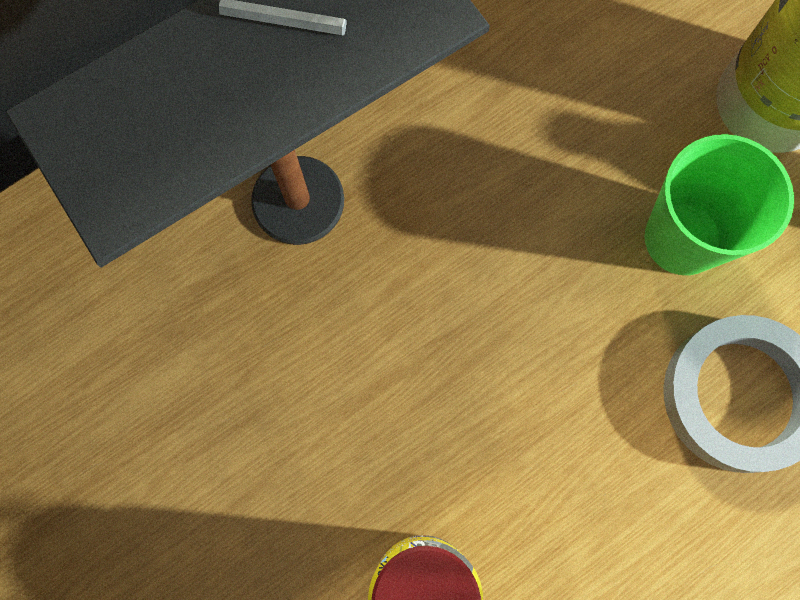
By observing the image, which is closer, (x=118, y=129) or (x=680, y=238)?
(x=118, y=129)

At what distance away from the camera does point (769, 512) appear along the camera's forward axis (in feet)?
1.92

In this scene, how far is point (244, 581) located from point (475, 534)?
0.531 ft

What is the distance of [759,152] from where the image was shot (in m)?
0.55

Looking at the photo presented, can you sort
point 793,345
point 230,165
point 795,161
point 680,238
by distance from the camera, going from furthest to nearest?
1. point 795,161
2. point 793,345
3. point 680,238
4. point 230,165

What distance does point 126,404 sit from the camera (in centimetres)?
60.8

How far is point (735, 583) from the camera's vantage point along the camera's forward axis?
57.5 centimetres

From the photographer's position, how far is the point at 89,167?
43.2cm

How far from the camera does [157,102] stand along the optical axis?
440mm

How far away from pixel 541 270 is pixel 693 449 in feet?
0.54

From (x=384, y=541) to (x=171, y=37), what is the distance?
1.158 ft

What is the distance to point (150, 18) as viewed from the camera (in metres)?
0.67

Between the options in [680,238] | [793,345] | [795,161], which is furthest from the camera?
[795,161]

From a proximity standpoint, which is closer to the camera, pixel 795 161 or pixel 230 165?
pixel 230 165

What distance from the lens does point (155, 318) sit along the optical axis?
2.043ft

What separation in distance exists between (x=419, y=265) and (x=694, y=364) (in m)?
0.21

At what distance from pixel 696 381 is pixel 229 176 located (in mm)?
351

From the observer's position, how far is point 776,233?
0.54 m

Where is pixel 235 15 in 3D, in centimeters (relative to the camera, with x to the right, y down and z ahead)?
(-8.7, -15.0, 44.6)

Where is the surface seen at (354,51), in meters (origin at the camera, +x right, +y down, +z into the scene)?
(-0.024, -0.131, 0.446)

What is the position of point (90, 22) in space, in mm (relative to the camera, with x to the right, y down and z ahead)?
(-233, -209, 634)

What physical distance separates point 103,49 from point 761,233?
511 mm
